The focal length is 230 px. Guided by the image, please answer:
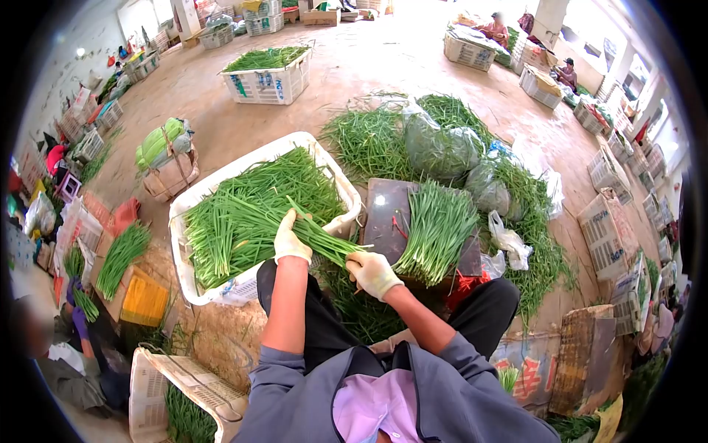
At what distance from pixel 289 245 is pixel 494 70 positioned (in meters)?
3.537

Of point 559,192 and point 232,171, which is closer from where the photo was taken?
point 232,171

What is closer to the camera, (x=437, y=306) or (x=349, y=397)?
(x=349, y=397)

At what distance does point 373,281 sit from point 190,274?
0.619 metres

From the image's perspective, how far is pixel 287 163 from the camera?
868 mm

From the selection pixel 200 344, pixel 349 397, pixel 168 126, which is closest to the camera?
pixel 349 397

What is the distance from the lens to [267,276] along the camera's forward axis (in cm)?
49.2

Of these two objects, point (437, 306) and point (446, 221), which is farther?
point (437, 306)

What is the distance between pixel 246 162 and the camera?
0.853 meters

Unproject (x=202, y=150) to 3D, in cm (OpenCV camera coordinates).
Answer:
(-111.3, -54.0, 135.0)

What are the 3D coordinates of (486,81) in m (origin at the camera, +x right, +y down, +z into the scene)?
(1.590, -1.672, 1.938)

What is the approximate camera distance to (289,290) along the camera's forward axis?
42.7 cm

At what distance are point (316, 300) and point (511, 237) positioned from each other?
97.3cm

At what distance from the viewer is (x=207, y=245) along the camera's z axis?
0.671 meters

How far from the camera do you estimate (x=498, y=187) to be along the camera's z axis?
3.130 feet

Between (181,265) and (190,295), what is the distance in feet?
0.402

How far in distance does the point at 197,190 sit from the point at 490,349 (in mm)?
1178

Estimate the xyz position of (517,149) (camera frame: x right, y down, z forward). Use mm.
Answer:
(1235, -551, 1293)

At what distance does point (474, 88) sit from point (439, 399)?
101.07 inches

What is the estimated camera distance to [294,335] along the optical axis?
396 mm

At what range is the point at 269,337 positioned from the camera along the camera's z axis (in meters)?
0.392

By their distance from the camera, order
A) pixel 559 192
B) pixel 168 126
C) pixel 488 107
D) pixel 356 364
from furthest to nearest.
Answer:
1. pixel 488 107
2. pixel 559 192
3. pixel 168 126
4. pixel 356 364

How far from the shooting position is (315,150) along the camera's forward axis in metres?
0.842
